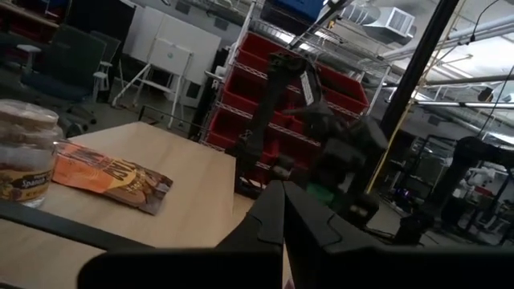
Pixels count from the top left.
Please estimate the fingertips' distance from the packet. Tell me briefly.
The packet sits 19.0 centimeters from the gripper's fingertips.
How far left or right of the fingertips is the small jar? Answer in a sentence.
Lining my fingers up with the small jar takes a sideways move of 14.8 centimeters left.
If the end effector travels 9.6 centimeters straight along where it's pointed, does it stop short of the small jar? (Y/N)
N
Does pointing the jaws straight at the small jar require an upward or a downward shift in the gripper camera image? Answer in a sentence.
To point right at the small jar, the image-frame shift for the gripper is up.
